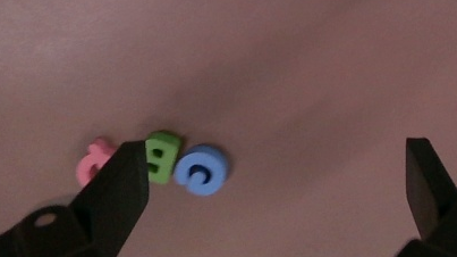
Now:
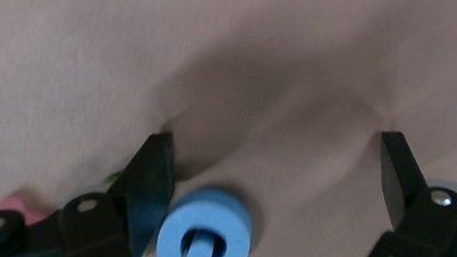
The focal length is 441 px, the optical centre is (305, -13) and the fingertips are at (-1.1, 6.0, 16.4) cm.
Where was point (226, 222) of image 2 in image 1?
[212, 164]
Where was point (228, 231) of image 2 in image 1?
[213, 169]
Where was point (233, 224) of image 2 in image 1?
[216, 165]
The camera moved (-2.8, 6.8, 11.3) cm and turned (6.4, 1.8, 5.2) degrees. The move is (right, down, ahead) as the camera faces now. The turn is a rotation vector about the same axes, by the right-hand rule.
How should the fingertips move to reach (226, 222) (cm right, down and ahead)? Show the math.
In image 1: (212, 164)
Lens distortion: small, but there's too little parallax to triangulate reliably
Depth by eye ≈ 14.8 cm
Right of the camera = (x − centre x) × depth ÷ focal length = (226 − 305) × 14.8 ÷ 441 = -2.7 cm
Down from the camera = (y − centre y) × depth ÷ focal length = (222 − (-13)) × 14.8 ÷ 441 = 7.9 cm
From the fingertips = (right, down, depth) − fingertips = (-2.7, 7.9, 14.8) − (-1.1, 6.0, 16.4) = (-1.6, 1.9, -1.6) cm
Is that point where the fingertips would close? maybe
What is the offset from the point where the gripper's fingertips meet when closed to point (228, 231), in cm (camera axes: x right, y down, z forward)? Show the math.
In image 1: (213, 169)
Lens distortion: small, but there's too little parallax to triangulate reliably
Depth by eye ≈ 14.9 cm
Right of the camera = (x − centre x) × depth ÷ focal length = (228 − 305) × 14.9 ÷ 441 = -2.6 cm
Down from the camera = (y − centre y) × depth ÷ focal length = (231 − (-13)) × 14.9 ÷ 441 = 8.2 cm
From the fingertips = (right, down, depth) − fingertips = (-2.6, 8.2, 14.9) − (-1.1, 6.0, 16.4) = (-1.5, 2.2, -1.5) cm
Is that point where the fingertips would close? no
